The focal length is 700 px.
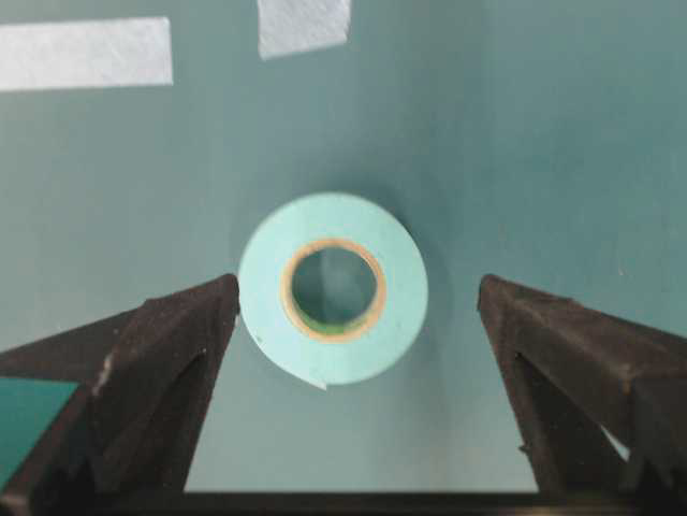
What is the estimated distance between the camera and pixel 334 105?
199mm

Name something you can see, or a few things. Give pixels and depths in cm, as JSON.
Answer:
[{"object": "tape", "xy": [399, 294], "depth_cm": 19.5}]

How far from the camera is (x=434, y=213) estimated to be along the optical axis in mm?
202

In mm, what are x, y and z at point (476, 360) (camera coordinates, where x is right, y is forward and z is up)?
(41, 209, -28)

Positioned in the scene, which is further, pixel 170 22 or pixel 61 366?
pixel 170 22

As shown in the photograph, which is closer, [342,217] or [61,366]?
[61,366]

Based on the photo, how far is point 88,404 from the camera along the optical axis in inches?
3.16

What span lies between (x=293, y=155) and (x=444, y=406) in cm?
8.8

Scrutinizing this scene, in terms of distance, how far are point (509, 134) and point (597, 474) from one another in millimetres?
108

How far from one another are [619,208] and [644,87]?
0.112ft

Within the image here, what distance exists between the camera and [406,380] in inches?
8.28

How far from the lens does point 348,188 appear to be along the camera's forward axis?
20.2 centimetres

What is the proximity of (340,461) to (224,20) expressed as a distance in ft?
0.441

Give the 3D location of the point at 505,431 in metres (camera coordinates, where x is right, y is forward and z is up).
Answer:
(0.050, 0.212, -0.050)

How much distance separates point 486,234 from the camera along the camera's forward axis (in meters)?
0.203

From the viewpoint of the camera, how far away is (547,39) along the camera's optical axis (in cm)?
19.4

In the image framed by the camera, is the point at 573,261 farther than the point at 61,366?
Yes

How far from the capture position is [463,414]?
0.211 metres
